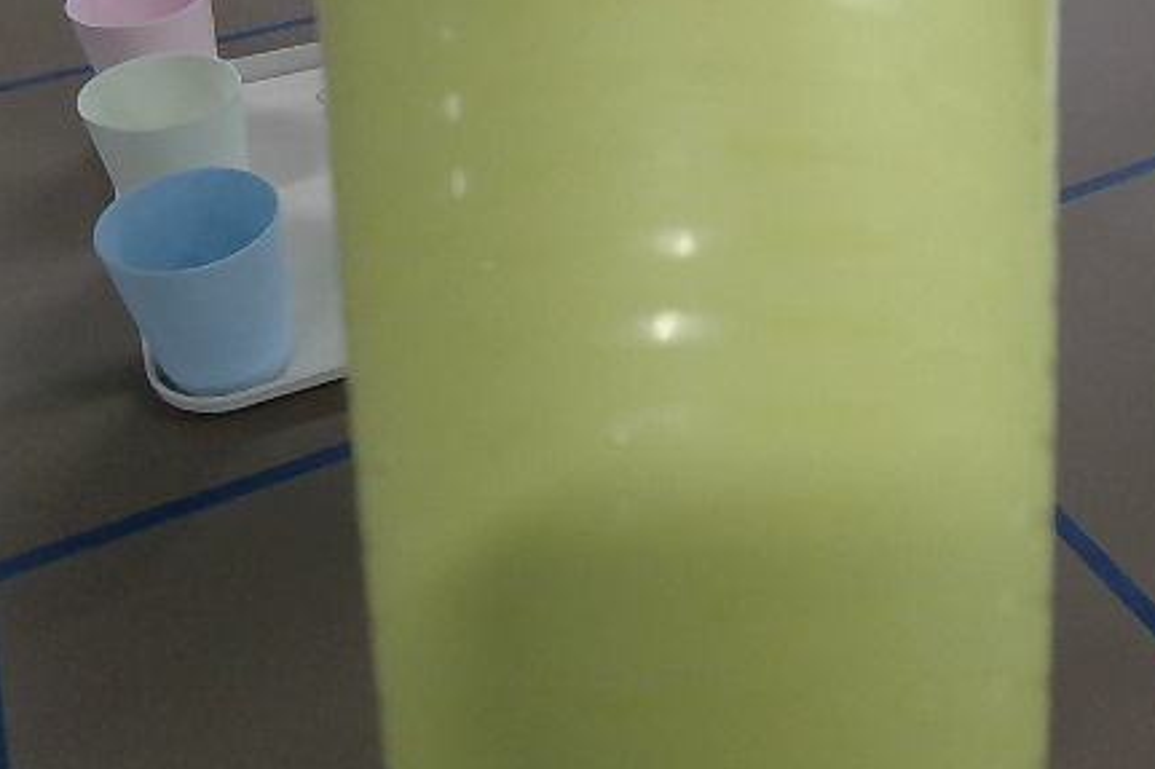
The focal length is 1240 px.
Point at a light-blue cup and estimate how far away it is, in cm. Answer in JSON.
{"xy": [188, 247], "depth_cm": 57.2}
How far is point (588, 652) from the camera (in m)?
0.111
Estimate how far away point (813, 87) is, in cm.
11.3
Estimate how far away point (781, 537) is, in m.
0.109
